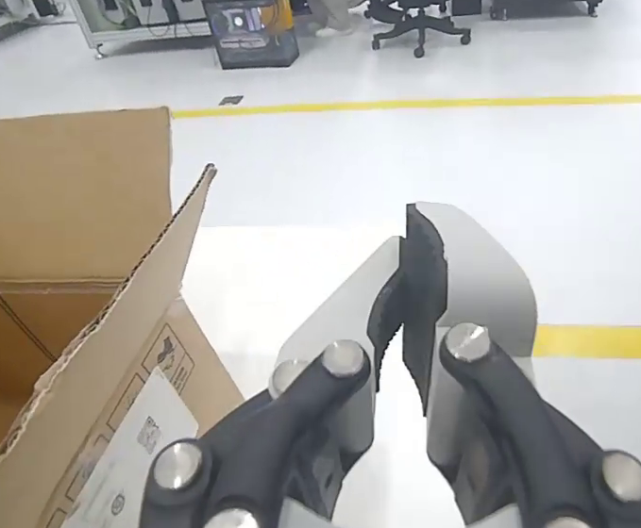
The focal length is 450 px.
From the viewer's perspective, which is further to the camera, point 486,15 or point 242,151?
point 486,15

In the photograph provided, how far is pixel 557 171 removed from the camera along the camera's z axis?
1585mm

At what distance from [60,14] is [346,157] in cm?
437.6

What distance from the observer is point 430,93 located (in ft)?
7.47

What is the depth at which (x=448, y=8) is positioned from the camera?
2.98 metres

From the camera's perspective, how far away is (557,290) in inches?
46.36

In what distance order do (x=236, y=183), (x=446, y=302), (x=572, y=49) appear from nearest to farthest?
(x=446, y=302), (x=236, y=183), (x=572, y=49)

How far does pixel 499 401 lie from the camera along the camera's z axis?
0.243 ft

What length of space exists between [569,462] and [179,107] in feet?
9.31

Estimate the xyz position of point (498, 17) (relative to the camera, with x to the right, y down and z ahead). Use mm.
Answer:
(1227, -1761, 2951)

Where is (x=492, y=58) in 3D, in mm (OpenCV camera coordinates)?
(985, -1216, 2489)

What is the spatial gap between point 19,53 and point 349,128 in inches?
134.24

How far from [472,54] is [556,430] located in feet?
9.79

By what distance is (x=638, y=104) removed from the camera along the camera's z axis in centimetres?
182.6

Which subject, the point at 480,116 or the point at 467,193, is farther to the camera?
the point at 480,116

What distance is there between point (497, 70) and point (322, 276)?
7.676 ft

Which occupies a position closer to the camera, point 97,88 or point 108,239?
point 108,239

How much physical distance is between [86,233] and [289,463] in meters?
0.32

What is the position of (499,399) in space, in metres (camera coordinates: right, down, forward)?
(0.030, 0.024, 0.075)

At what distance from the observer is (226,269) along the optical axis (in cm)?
59.2

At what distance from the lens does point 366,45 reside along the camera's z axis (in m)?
2.98

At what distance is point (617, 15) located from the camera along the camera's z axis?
2708 millimetres

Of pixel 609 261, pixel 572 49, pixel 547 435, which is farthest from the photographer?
pixel 572 49
